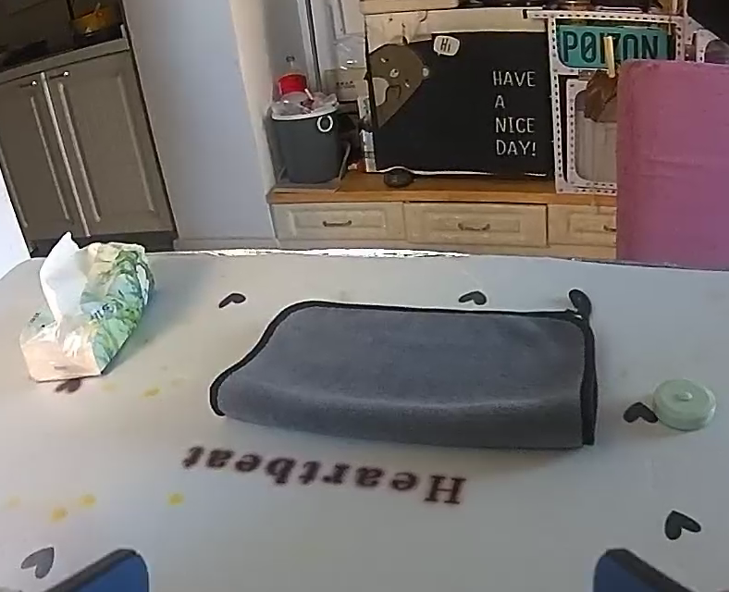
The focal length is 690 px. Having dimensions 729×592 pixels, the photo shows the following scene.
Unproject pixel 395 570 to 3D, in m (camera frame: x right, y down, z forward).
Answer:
(0.019, 0.167, 0.398)

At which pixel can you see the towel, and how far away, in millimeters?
(409, 377), 551 millimeters

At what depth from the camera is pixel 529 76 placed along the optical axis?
2041mm

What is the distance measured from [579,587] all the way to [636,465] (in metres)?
0.12

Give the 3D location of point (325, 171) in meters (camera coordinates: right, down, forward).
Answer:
(-0.141, -0.450, 2.456)

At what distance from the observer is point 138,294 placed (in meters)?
0.70

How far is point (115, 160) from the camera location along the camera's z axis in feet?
8.58

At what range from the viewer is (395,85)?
2.23m

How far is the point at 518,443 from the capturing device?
1.552 feet

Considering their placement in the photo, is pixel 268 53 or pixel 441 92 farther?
pixel 268 53

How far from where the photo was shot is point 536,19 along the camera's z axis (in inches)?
76.33

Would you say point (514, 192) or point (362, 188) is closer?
point (514, 192)

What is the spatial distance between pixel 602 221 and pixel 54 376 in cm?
187.0

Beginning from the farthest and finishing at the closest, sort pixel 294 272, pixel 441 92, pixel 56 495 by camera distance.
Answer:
pixel 441 92
pixel 294 272
pixel 56 495

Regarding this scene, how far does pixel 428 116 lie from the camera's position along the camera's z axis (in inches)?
88.28

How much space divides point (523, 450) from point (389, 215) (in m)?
1.92

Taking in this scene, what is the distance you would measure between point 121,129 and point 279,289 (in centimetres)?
208.6

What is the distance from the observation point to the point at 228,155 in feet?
8.00
